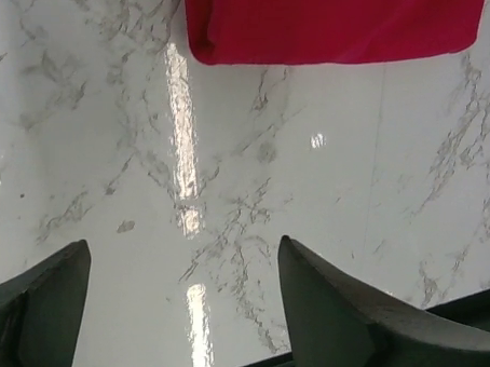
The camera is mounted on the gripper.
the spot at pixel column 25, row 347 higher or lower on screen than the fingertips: lower
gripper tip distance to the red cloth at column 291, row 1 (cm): 12.4
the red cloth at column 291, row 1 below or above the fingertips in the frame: above
